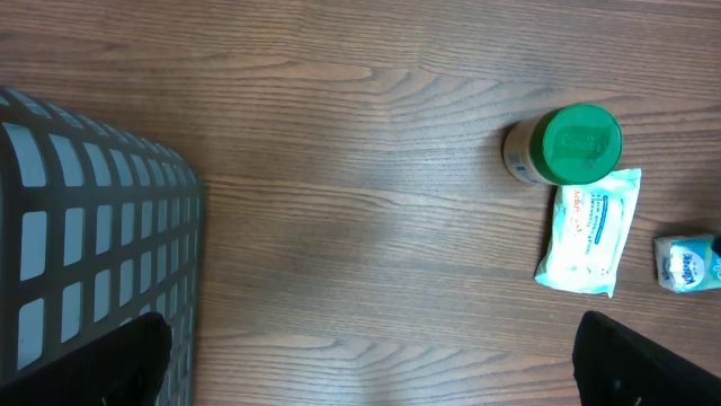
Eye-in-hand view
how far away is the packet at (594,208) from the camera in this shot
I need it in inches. 13.9
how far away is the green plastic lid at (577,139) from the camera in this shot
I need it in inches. 11.5
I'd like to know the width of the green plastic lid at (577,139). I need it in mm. 69
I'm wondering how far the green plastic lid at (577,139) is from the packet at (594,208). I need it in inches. 3.9
